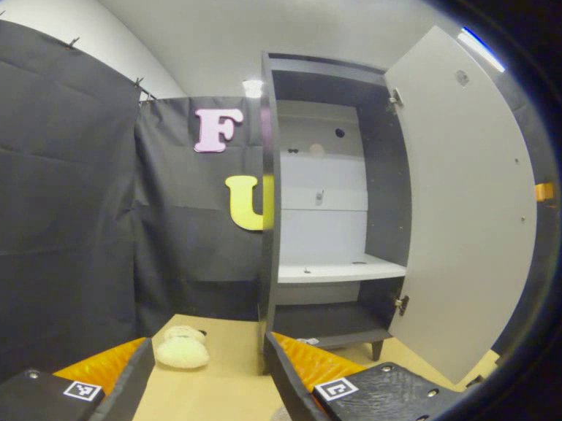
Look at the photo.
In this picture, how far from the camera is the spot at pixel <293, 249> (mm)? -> 705 mm
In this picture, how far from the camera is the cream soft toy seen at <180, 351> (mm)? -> 410 mm
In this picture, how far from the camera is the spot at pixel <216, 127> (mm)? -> 1109 mm
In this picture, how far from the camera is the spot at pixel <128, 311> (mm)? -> 702 mm
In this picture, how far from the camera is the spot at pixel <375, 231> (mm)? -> 687 mm
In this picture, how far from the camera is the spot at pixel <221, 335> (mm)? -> 619 mm
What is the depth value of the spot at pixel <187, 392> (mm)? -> 324 mm
